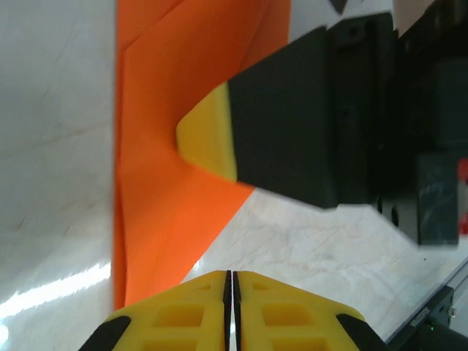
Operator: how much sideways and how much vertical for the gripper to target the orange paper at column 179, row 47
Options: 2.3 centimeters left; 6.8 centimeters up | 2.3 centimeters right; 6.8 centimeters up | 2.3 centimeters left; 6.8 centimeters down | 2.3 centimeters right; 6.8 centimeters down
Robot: 2.3 centimeters left; 6.8 centimeters up
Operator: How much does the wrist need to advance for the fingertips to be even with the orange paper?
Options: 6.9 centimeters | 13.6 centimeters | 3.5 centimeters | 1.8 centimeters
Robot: 6.9 centimeters
